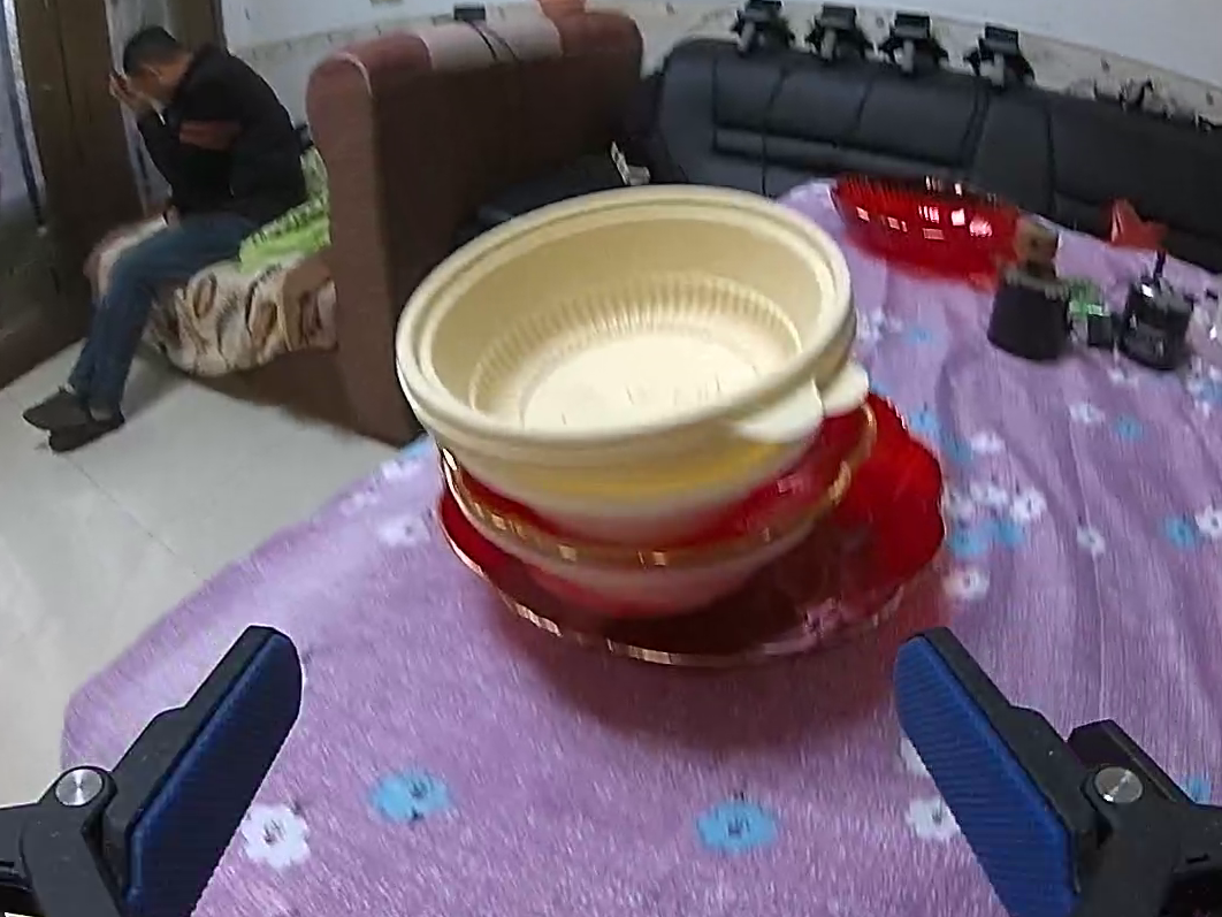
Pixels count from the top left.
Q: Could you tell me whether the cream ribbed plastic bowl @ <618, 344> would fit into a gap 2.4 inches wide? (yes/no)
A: no
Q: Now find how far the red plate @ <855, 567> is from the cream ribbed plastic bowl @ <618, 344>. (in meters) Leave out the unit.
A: 0.131
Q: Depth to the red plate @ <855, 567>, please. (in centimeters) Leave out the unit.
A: 26.9
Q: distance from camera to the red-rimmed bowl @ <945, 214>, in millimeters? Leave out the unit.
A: 642
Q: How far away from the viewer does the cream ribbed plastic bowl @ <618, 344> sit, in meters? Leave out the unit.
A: 0.278
